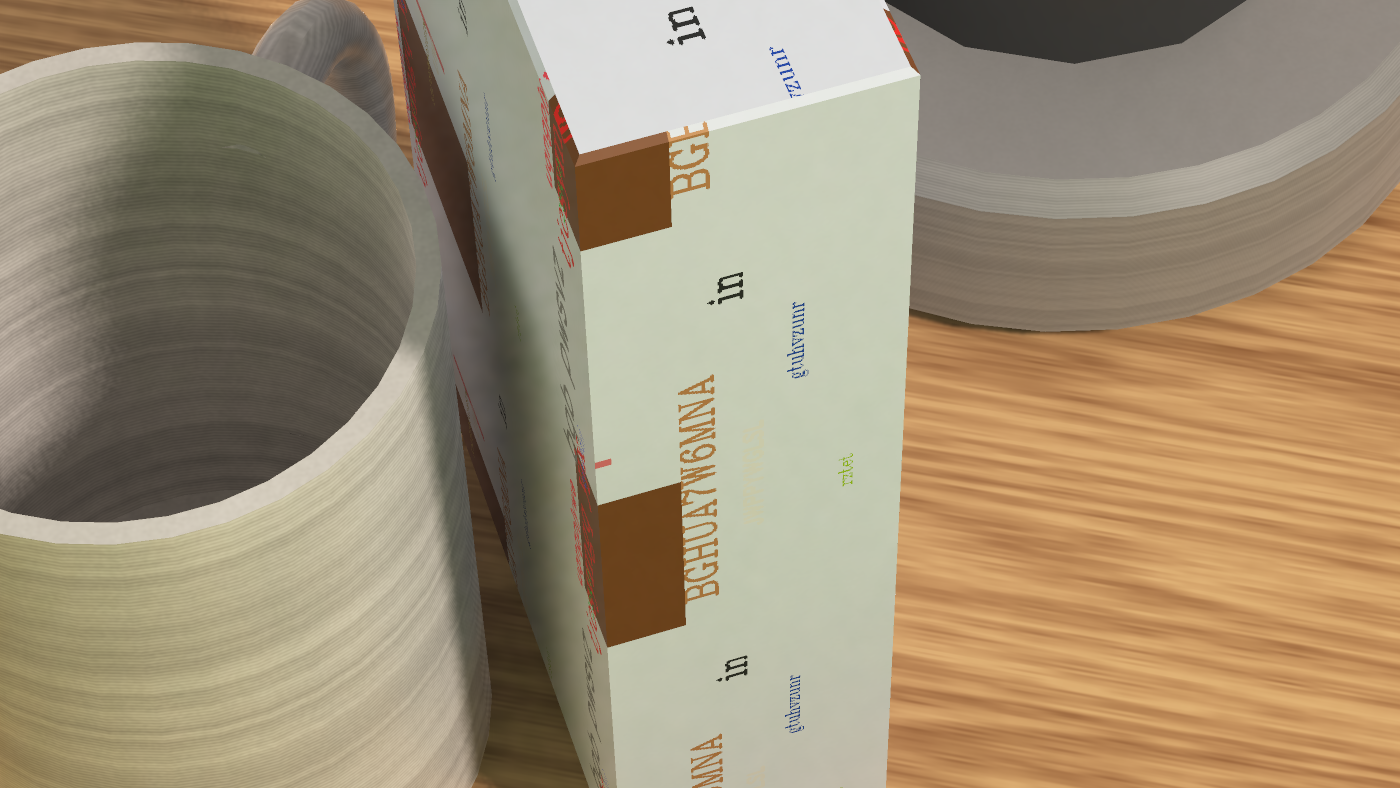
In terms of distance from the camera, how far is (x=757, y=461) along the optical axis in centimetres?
44.1

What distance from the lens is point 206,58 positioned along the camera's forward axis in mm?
469

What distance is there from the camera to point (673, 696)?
47.7 cm

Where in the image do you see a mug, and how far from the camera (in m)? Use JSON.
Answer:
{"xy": [199, 378], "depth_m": 0.524}

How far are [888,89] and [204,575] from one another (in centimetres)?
10.2

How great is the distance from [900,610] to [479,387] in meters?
0.069

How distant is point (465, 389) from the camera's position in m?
0.536

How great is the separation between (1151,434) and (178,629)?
0.171 m

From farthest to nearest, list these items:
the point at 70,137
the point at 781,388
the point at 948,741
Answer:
the point at 948,741 > the point at 70,137 > the point at 781,388

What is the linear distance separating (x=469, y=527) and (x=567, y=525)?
2.7 centimetres

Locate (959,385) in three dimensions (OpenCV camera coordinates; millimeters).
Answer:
(39, -1, 560)

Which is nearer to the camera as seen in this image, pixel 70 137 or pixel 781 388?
pixel 781 388

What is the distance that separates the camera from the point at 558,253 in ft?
1.358

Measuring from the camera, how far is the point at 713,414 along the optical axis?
0.430m

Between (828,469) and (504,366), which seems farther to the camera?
(504,366)

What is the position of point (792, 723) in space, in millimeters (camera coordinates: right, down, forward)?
(12, 43, 492)

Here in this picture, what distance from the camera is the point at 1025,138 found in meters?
0.543

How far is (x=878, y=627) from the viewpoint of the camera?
48.0 cm
